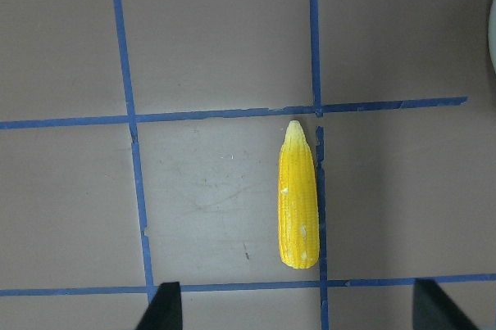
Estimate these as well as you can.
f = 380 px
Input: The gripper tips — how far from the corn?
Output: ~29.3 cm
